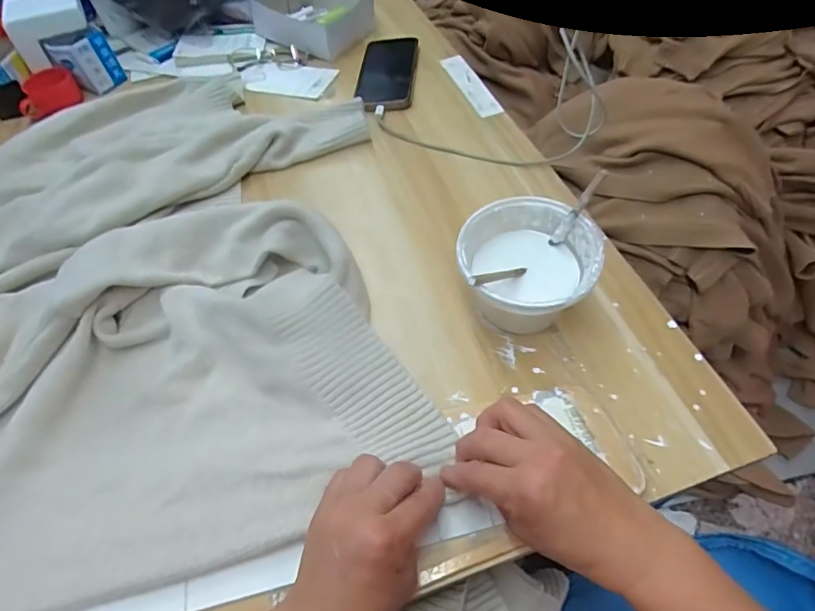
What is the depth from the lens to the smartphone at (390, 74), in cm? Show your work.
Edge pixels: (388, 38), (388, 110)
Actual size parallel to the image plane ≈ 9.8 cm
Apparent size = 110 - 38 = 72 px
Focal length ≈ 500 px
Distance = focal length * actual size / apparent size = 500 * 9.8 / 72 = 68.1 cm
